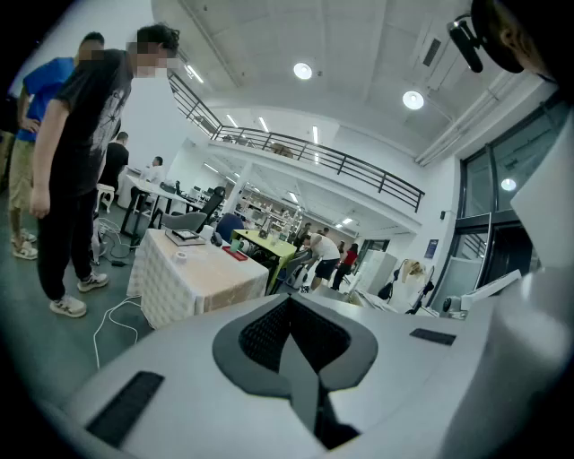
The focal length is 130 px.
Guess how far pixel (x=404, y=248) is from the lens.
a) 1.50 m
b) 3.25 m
b)
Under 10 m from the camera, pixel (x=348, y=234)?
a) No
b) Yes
b)
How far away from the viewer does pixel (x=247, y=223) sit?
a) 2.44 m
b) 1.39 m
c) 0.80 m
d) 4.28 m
d)
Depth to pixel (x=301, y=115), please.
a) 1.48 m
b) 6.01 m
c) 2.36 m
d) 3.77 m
d)
